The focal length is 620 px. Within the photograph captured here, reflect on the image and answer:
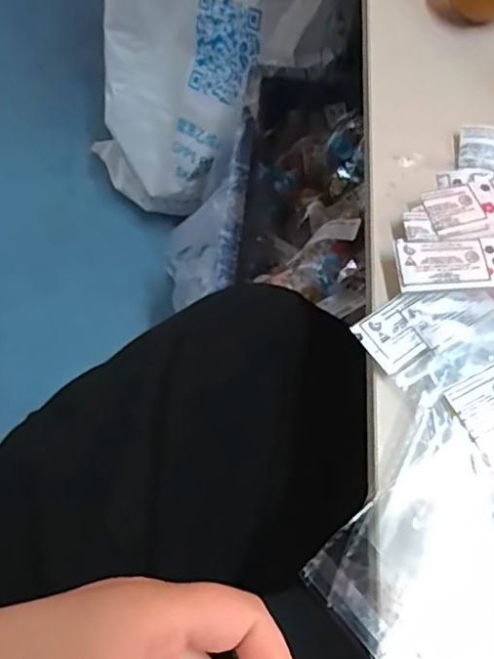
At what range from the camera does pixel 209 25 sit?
0.973 m

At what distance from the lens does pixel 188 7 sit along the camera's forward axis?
1003 millimetres

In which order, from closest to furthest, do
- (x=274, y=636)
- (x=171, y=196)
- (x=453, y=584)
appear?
1. (x=274, y=636)
2. (x=453, y=584)
3. (x=171, y=196)

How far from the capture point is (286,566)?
36.2 centimetres

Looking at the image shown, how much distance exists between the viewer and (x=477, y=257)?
1.022 ft

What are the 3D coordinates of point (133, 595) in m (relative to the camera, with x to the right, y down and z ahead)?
(-0.038, 0.089, 0.200)

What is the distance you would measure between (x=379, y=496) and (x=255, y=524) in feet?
0.448

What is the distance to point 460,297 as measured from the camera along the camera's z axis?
304 millimetres

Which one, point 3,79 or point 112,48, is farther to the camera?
point 3,79

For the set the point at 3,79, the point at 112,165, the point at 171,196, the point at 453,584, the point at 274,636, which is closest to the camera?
the point at 274,636

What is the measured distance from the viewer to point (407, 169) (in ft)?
1.156

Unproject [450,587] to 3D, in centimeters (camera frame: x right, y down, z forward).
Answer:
(8.5, 10.7, 24.6)

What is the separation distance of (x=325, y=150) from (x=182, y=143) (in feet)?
1.150

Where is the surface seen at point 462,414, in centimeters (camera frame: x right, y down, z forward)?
(9.8, 3.9, 27.5)

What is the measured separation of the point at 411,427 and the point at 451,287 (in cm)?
7.6

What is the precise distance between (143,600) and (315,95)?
31.35 inches

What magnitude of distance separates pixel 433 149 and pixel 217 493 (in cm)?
24.4

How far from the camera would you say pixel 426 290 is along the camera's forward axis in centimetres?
30.5

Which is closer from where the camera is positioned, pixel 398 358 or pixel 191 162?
pixel 398 358

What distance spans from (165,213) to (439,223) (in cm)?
92.1

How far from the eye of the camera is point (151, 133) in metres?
1.098

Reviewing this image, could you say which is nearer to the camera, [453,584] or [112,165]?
[453,584]

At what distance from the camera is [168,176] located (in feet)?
3.581
